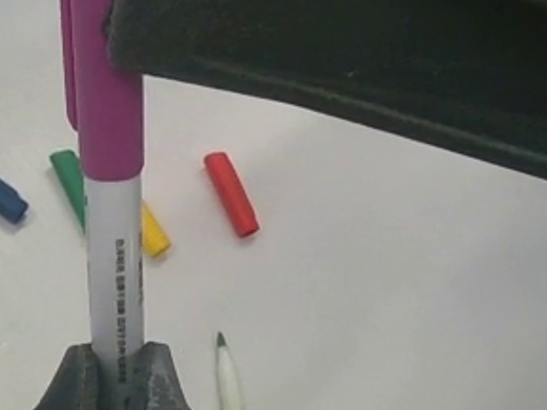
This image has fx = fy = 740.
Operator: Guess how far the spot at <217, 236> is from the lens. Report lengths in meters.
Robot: It's roughly 0.344 meters from the lens.
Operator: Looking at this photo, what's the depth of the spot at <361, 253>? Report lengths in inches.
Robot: I'd say 14.8 inches.
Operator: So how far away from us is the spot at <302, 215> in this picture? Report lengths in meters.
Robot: Its depth is about 0.371 meters.
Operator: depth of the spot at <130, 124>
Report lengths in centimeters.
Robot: Depth: 11.4 centimeters.
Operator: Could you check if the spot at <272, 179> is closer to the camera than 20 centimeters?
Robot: Nope
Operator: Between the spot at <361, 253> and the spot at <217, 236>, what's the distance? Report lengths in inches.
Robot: Just about 3.0 inches.
